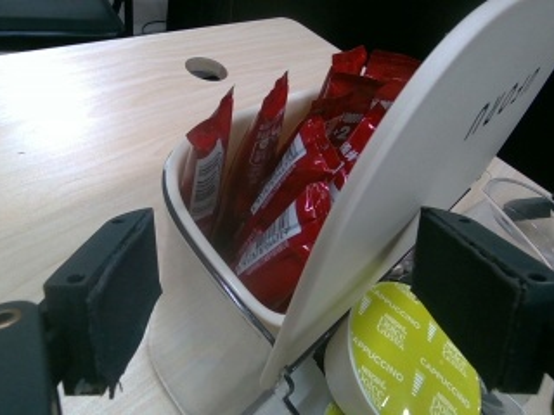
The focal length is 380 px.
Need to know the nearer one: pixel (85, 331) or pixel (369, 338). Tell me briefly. Out of pixel (85, 331) and pixel (369, 338), closest to the camera is pixel (85, 331).
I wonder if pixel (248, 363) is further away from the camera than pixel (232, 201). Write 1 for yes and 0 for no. 0
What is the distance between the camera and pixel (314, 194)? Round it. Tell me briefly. Along the camera's viewing axis, pixel (314, 194) is 0.11 m out.
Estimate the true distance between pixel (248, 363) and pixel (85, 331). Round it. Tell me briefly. Pixel (248, 363) and pixel (85, 331) sit about 0.06 m from each other.
